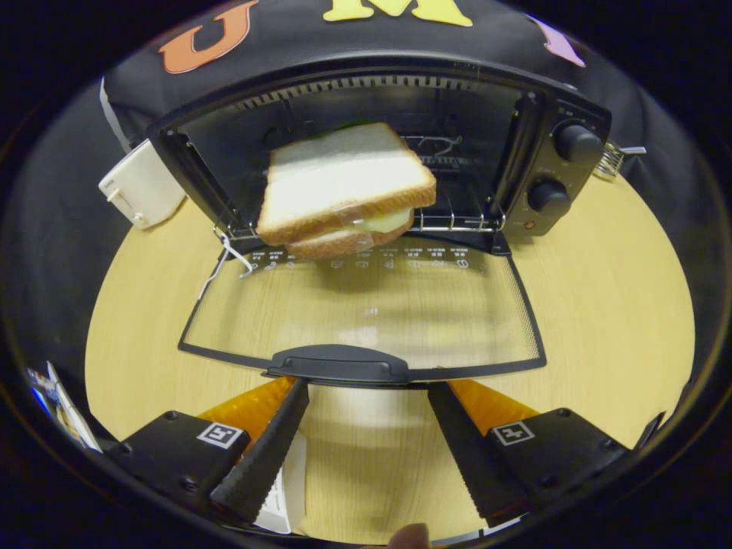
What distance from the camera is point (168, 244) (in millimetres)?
273

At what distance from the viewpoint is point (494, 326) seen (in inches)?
6.93

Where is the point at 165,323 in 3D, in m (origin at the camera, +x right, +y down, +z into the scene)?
(-0.218, 0.060, 0.193)

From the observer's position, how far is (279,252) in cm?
23.9

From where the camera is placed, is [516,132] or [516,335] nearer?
[516,132]

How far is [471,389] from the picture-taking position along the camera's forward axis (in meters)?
0.112

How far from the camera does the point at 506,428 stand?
0.204 ft

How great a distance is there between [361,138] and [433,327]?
0.171 metres

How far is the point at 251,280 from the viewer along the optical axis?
21.7 cm

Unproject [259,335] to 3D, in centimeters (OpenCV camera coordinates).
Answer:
(-8.7, 5.6, 18.2)

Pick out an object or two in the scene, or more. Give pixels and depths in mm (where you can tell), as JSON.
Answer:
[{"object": "door", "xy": [362, 320], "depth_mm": 187}, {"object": "oven", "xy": [483, 152]}]

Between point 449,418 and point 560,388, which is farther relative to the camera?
point 560,388

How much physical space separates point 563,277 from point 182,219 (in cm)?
53.5

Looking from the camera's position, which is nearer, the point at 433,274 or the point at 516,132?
the point at 516,132

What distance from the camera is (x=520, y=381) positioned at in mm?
145

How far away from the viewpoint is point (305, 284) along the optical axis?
0.212 m

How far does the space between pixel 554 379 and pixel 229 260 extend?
0.342 metres

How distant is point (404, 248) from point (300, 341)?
13.6 centimetres
